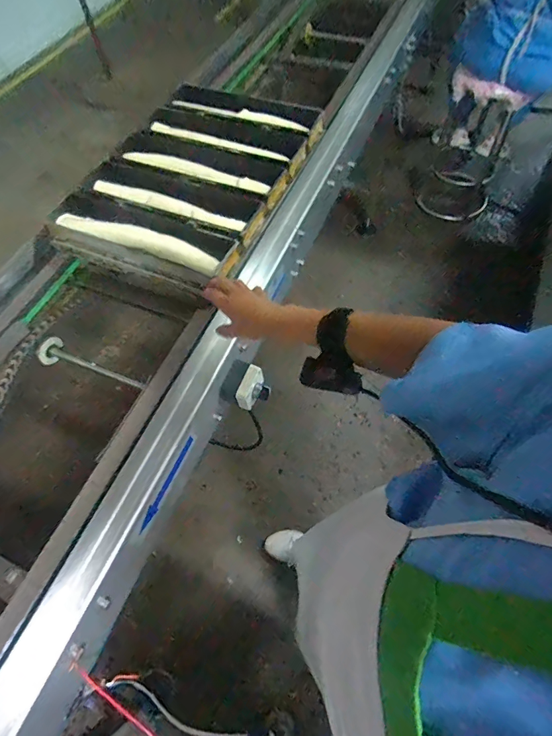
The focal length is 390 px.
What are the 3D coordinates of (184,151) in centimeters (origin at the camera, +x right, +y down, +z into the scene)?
(-21.0, -49.7, 89.6)

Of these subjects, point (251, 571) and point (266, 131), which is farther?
point (251, 571)

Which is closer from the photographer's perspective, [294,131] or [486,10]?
[294,131]

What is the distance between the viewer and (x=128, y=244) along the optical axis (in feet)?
2.371

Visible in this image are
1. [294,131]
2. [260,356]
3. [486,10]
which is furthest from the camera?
[486,10]

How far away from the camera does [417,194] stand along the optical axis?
2178 millimetres

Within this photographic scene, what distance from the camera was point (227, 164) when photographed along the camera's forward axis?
865 mm

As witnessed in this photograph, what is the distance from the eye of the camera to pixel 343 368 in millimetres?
458

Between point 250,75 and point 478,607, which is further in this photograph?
point 250,75

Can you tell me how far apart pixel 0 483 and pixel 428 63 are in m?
2.345

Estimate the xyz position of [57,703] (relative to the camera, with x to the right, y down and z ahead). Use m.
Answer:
(-0.338, 0.521, 0.606)

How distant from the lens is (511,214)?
1.847 meters

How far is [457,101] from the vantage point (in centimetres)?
162.3

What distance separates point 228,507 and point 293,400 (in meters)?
0.745

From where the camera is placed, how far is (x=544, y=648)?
0.519ft

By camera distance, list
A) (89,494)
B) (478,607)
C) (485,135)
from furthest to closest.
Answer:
(485,135), (89,494), (478,607)

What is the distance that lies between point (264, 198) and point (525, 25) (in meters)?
1.189

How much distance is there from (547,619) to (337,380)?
1.041ft

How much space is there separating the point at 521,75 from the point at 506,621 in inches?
72.28

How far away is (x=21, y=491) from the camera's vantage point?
79.3 centimetres

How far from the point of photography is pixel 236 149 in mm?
834

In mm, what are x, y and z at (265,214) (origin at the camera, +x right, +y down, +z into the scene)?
(-20, -304, 771)

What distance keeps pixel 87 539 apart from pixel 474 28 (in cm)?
187.9
